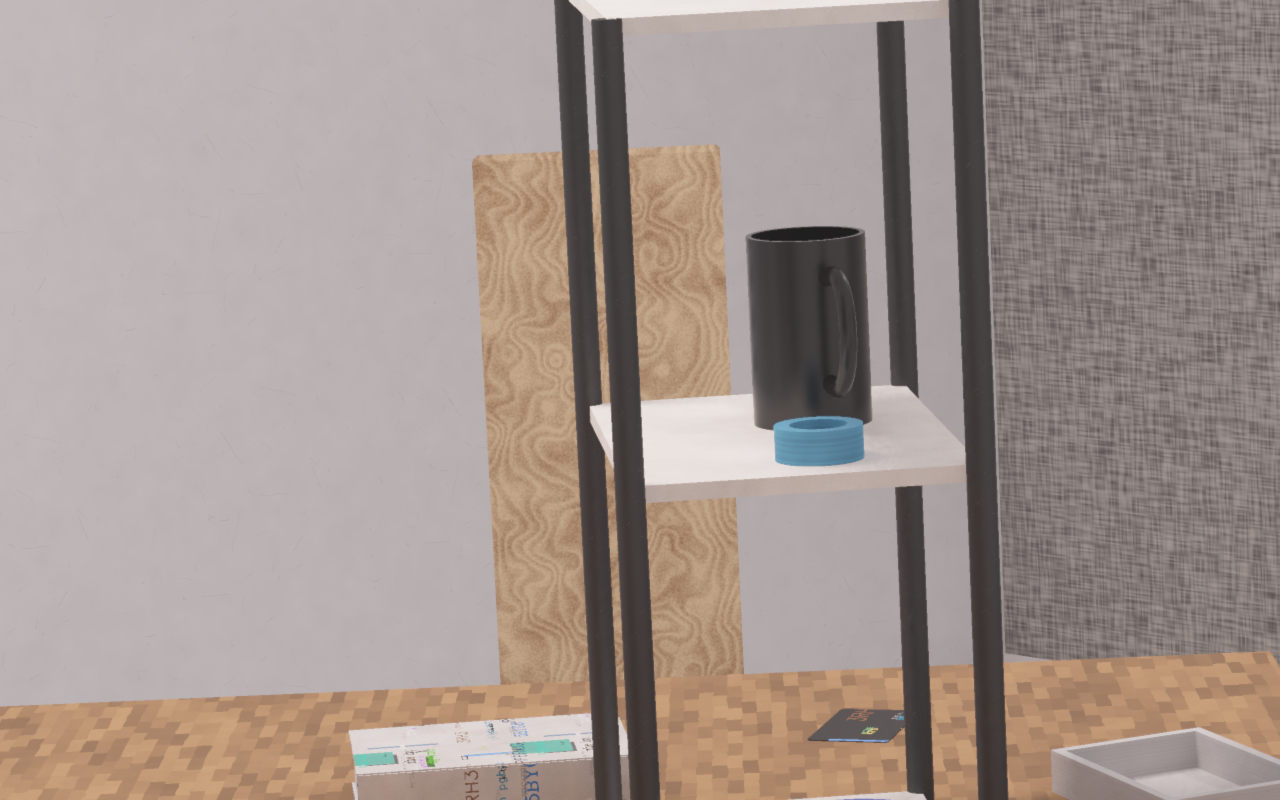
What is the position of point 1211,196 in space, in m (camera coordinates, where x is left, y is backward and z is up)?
(-0.848, -6.685, 0.302)

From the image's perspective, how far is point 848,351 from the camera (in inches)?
98.33

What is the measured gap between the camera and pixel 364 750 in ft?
9.151

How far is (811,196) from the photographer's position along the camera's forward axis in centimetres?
668.1

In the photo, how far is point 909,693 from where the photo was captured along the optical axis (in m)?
2.709

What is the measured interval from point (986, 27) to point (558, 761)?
4.306 m

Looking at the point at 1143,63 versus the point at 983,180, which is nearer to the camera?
the point at 983,180

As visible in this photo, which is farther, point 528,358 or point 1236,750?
point 528,358

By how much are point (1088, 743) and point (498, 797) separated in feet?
1.281

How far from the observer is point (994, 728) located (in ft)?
7.970

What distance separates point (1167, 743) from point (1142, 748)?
0.057 ft

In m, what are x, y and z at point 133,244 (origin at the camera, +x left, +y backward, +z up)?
(0.646, -5.746, 0.198)

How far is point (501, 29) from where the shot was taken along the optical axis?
20.308 ft

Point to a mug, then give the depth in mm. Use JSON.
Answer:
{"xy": [808, 324], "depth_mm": 2529}

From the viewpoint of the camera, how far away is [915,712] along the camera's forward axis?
2.710 m

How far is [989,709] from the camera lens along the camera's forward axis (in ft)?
7.964

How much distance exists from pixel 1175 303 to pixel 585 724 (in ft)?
13.242

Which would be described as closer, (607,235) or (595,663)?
(607,235)
